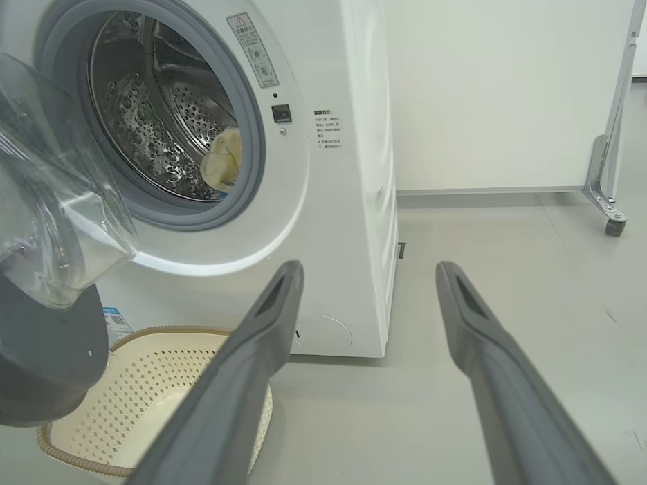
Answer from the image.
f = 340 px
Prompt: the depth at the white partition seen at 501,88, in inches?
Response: 35

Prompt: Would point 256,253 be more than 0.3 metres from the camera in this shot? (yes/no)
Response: Yes.

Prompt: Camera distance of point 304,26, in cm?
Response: 36

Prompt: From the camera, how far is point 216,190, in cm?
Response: 67

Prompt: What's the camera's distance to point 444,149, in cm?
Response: 100

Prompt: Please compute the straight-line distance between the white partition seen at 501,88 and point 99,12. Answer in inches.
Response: 35

